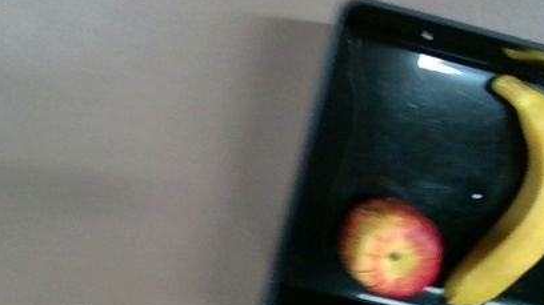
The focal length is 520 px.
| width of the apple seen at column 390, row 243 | 7cm. |
